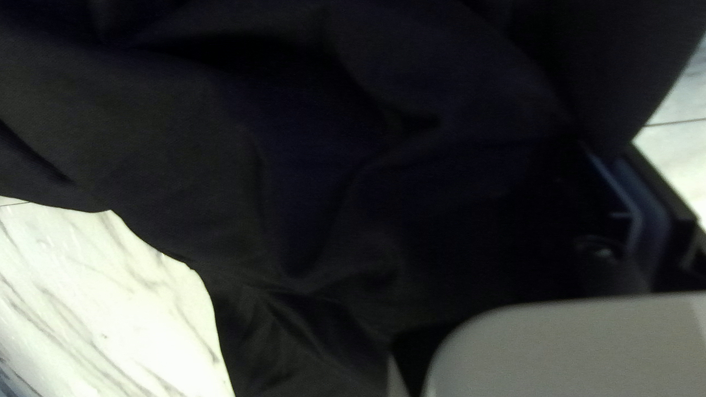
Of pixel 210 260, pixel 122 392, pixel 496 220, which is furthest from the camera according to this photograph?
pixel 122 392

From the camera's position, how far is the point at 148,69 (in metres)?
0.167

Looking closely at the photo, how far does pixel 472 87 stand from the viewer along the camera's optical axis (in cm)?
14.5

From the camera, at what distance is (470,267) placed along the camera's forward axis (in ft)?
0.477

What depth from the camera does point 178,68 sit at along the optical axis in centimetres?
16.5

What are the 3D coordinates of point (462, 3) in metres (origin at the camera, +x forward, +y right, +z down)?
(0.150, 0.029, -0.051)

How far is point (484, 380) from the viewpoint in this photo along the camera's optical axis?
74 mm

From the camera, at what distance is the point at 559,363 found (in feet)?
0.244

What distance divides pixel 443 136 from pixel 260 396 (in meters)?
0.154

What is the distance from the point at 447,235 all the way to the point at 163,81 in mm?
91

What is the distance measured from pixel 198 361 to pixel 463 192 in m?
0.234

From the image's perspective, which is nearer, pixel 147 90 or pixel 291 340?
pixel 147 90

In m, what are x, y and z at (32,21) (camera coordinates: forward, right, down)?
(0.178, -0.100, -0.055)

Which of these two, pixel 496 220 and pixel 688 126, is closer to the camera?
pixel 496 220

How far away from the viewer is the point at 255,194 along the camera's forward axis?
6.79 inches

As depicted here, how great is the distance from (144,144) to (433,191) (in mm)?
91

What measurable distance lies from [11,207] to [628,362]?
0.322 meters

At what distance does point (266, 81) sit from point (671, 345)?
124 millimetres

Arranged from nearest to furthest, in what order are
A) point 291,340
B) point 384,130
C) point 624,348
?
point 624,348, point 384,130, point 291,340

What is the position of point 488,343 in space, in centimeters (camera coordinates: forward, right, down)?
(7.8, 1.8, 1.9)

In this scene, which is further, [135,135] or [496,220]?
[135,135]

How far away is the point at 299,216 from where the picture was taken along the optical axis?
16.4cm

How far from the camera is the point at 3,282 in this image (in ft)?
1.186
